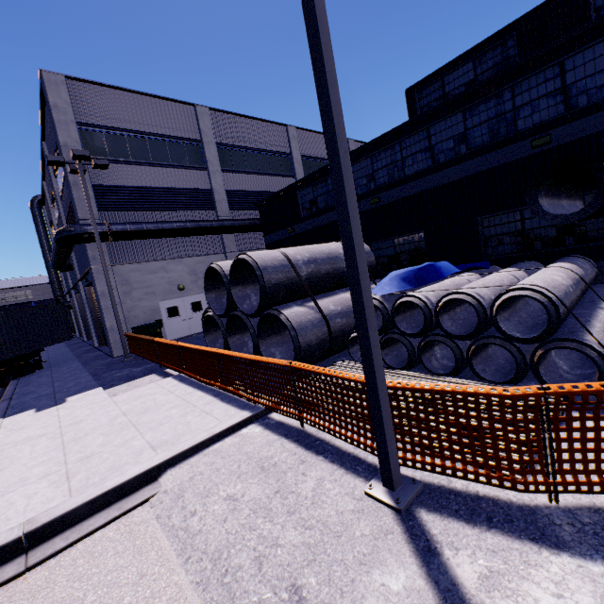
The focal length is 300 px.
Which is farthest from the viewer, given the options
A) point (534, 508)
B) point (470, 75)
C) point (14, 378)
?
point (14, 378)

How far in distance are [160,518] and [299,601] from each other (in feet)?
7.96

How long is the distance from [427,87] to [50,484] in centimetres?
1859

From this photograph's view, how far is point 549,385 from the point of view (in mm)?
3049

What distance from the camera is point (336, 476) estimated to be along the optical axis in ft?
13.7

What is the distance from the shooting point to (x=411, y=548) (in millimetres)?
2969

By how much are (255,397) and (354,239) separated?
16.6 ft

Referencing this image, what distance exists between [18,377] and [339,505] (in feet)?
61.6

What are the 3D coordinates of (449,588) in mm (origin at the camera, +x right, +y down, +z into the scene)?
(1255, 2434, 2566)

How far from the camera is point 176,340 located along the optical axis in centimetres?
1889

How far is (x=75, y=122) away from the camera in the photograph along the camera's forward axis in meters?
16.0

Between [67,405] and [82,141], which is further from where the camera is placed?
[82,141]

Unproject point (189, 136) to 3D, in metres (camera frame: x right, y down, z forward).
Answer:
(-7.53, -11.05, 20.16)

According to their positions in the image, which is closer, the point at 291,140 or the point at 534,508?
the point at 534,508

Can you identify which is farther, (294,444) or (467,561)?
(294,444)

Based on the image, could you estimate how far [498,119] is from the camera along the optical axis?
979cm

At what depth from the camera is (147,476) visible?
16.1 feet

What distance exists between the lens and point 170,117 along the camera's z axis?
764 inches

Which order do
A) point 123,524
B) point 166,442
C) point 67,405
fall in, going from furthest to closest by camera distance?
point 67,405, point 166,442, point 123,524

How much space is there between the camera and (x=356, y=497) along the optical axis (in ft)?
12.3

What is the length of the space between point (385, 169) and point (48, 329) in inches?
799

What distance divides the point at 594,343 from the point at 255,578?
5.94 metres

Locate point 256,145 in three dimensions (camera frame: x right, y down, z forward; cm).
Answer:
(-357, -1219, 2358)
